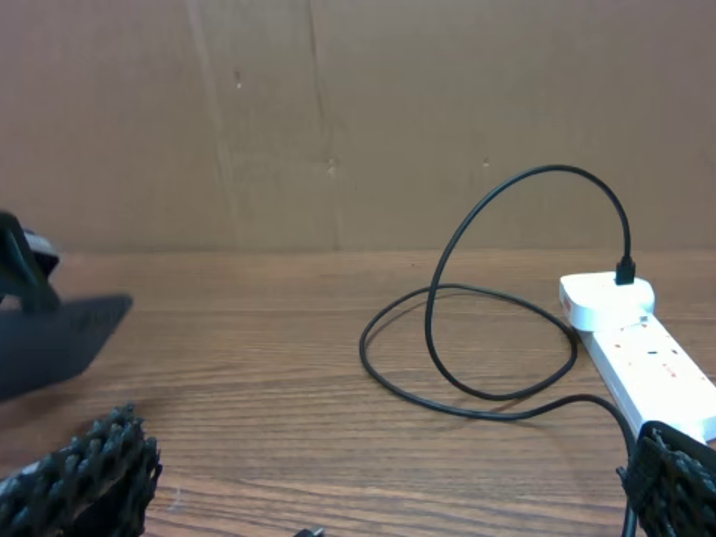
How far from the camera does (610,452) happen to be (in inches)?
11.98

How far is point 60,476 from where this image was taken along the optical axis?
0.07 metres

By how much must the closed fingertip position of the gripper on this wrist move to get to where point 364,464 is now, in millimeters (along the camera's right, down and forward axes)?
(-3, 96, 229)

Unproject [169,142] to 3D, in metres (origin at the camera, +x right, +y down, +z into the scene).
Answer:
(-0.242, -0.163, 0.647)

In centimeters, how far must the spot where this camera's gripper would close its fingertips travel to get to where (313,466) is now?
25.6

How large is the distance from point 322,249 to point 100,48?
14.31 inches

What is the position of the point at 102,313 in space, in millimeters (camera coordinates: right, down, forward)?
(-165, 29, 327)

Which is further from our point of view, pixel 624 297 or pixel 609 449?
pixel 624 297

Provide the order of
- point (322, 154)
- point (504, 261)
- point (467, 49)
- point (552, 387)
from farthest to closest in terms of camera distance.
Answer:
point (322, 154), point (504, 261), point (467, 49), point (552, 387)

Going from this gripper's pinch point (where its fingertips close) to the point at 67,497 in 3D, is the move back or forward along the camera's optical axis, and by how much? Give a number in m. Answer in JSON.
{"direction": "back", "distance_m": 0.021}

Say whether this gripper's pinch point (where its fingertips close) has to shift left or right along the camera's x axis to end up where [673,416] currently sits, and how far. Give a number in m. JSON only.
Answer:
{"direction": "right", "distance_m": 0.194}

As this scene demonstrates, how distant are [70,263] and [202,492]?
0.52 m

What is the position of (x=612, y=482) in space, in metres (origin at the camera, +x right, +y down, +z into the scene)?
(0.156, 0.132, 0.284)

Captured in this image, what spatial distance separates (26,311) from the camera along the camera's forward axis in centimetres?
28.2

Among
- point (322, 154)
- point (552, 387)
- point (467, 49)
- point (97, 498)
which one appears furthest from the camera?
point (322, 154)

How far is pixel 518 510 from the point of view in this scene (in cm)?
27.7

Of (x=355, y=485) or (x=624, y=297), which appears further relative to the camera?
(x=624, y=297)

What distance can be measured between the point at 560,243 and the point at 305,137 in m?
0.34

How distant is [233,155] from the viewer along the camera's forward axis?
2.082 ft

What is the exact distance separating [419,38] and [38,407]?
1.661 feet

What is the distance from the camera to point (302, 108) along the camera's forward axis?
588 millimetres

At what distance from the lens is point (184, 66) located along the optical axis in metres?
0.60

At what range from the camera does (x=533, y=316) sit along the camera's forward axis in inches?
18.05

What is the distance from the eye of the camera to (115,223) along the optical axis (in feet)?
2.37

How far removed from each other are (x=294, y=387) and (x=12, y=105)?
0.58 meters

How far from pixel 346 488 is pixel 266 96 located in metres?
0.46

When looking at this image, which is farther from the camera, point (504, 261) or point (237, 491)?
point (504, 261)
